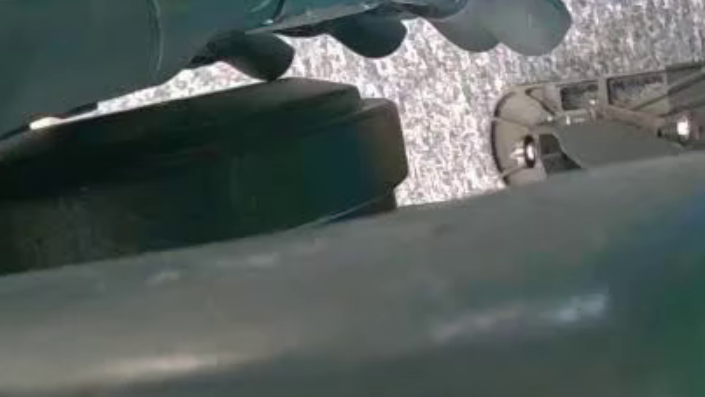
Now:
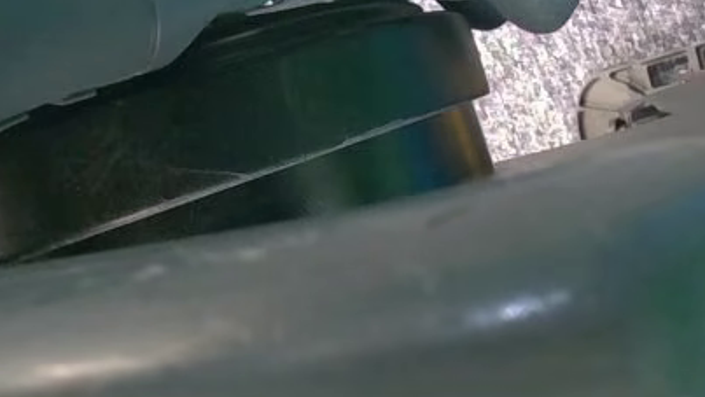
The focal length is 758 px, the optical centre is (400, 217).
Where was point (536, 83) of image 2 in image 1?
[456, 86]
